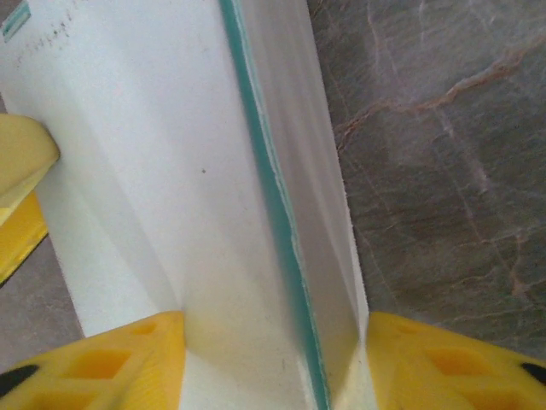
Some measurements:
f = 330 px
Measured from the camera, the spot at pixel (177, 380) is 8.1 cm away.
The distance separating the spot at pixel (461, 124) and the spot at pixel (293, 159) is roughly 4.5 cm.
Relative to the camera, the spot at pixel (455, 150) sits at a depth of 8.5 cm.
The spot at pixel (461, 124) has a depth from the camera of 8.3 cm.
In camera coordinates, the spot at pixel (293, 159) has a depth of 7.3 cm.
